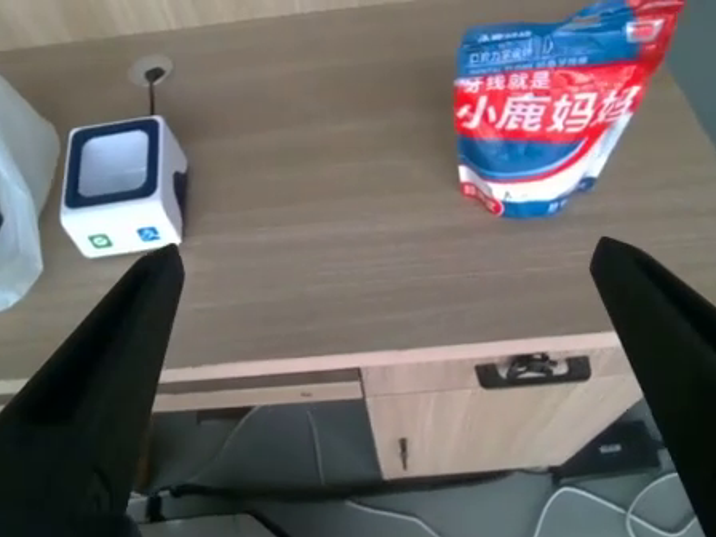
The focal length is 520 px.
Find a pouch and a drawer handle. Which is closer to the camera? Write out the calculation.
Pouch: pixel (547, 104), depth ≈ 39.5 cm
Drawer handle: pixel (534, 371), depth ≈ 47.7 cm
Depths: 39.5 < 47.7
Closer to the camera: pouch
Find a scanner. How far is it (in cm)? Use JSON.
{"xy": [120, 189], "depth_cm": 46.3}
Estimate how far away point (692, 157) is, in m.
0.498
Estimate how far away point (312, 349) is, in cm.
43.0
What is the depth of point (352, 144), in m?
0.547
